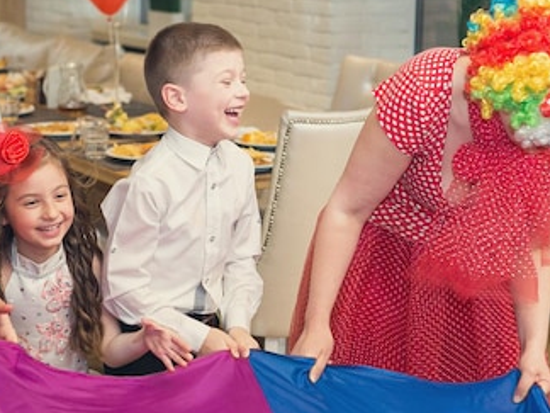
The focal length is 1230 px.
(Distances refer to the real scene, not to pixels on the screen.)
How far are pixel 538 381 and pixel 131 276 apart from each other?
82 cm

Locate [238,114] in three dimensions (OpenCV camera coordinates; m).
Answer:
(-0.08, -0.19, 2.59)

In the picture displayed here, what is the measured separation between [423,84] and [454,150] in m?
0.16

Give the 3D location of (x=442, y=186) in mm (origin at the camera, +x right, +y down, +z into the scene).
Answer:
(328, -40, 2434)

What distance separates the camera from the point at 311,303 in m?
2.41

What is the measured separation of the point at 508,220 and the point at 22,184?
1.01 m

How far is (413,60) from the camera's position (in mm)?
2397

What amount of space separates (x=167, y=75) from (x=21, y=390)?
776mm

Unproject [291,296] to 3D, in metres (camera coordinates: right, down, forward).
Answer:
(0.05, 0.28, 3.85)

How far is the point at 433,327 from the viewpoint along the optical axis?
104 inches

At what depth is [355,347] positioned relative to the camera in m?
2.71

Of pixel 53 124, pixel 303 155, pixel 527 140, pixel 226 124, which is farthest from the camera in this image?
pixel 53 124

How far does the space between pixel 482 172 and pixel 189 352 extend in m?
0.64

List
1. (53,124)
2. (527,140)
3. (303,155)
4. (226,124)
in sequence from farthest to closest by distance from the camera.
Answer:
(53,124) → (303,155) → (226,124) → (527,140)

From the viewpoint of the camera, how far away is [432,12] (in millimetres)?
6762

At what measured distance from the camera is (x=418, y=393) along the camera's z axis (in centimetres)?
229

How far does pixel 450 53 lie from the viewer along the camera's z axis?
7.81 feet

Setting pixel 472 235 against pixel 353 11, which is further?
pixel 353 11

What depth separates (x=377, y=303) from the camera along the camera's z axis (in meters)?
2.68

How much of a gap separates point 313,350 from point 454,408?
11.0 inches

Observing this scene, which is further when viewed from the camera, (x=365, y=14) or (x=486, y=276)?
(x=365, y=14)

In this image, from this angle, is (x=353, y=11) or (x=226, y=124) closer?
(x=226, y=124)

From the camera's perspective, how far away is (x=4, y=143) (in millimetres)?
2518
